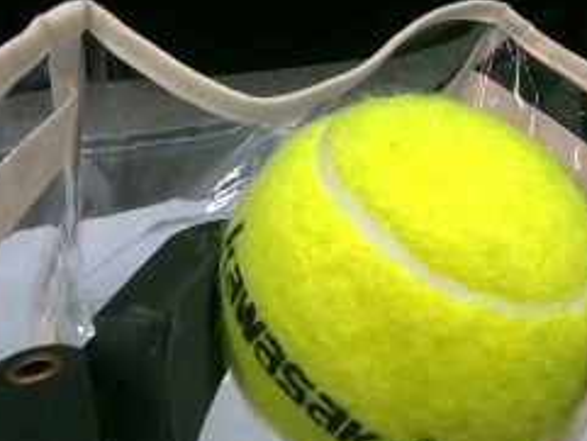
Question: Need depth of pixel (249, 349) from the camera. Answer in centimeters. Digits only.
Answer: 8.1

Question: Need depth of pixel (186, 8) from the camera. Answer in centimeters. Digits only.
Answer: 108.8

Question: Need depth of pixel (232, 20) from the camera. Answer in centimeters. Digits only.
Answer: 113.5

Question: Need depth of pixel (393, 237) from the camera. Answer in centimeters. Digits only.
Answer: 6.8

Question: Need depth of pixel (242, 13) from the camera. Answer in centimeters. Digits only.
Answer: 112.5

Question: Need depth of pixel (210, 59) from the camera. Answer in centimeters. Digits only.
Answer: 120.4

